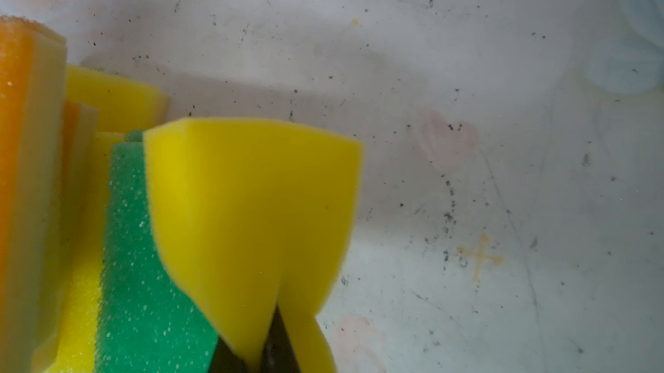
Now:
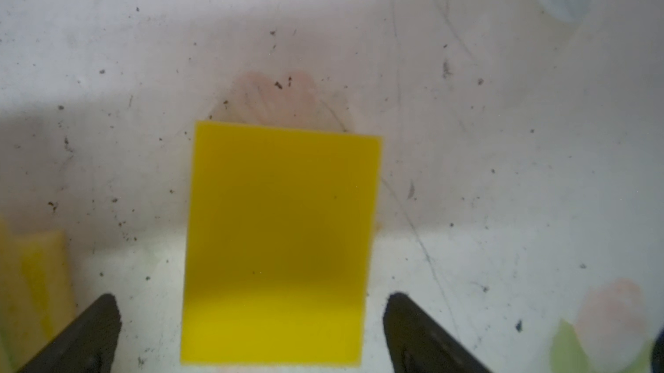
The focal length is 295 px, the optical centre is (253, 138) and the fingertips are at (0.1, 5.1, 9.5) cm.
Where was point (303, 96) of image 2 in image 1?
[467, 141]
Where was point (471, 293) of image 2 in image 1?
[567, 348]
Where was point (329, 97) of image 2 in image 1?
[487, 148]
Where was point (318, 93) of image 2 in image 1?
[479, 142]
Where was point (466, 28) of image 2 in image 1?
[609, 134]
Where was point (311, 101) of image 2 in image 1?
[472, 146]
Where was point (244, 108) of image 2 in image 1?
[420, 135]
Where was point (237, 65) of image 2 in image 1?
[425, 103]
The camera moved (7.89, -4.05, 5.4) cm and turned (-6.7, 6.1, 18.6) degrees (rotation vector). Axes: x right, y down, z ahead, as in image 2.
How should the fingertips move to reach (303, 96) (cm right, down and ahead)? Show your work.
Match in image 1: (467, 141)
Lens distortion: small
Corrected for the turn = (467, 141) rotated by (6.7, -6.1, -18.6) degrees = (411, 47)
Shift in x = 411 - 303 = 108 px
Pixels from centre = 411 - 253 = 158 px
Depth = (focal length · move right - pixels from centre · move ahead) / shift = (295 · 7.89 - 158 · 5.4) / 108 = (2327.55 - 853.2) / 108 = 1474.35 / 108 = 13.7 cm
Right of the camera ≈ 2.4 cm
Down from the camera ≈ -1.8 cm
Offset = (right, down, depth) - fingertips = (2.4, -1.8, 13.7) - (0.1, 5.1, 9.5) = (2.3, -6.9, 4.2) cm
Is that point where the fingertips would close? no
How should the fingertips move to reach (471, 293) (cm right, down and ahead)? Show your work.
Match in image 1: (567, 348)
Lens distortion: small
Corrected for the turn = (567, 348) rotated by (6.7, -6.1, -18.6) degrees = (530, 195)
Shift in y = 195 - 293 = -98 px
Pixels from centre = 195 - 138 = 57 px
Depth = (focal length · move down - pixels from centre · move ahead) / shift = (295 · (-4.05) - 57 · 5.4) / (-98) = (-1194.75 - 307.8) / (-98) = -1502.55 / (-98) = 15.3 cm
Right of the camera ≈ 11.4 cm
Down from the camera ≈ 7.5 cm
Offset = (right, down, depth) - fingertips = (11.4, 7.5, 15.3) - (0.1, 5.1, 9.5) = (11.3, 2.4, 5.8) cm
Is that point where the fingertips would close? no
